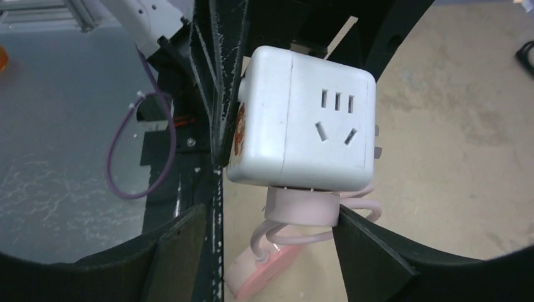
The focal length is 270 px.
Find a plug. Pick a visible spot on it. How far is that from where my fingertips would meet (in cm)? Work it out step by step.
Where the fingertips would meet: at (268, 203), depth ≈ 14.8 cm
Plug: at (303, 147), depth ≈ 10.7 cm
Ahead = object depth - fingertip depth = 10.7 - 14.8 = -4.1 cm
Right of the fingertips ≈ 1.4 cm
Down from the fingertips ≈ -2.9 cm
Total distance = sqrt(ahead^2 + right^2 + down^2) = sqrt((-4.1)^2 + 1.4^2 + (-2.9)^2) = 5.2 cm
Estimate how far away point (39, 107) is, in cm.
49.5
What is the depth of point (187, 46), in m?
0.36
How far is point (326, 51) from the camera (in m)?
0.18
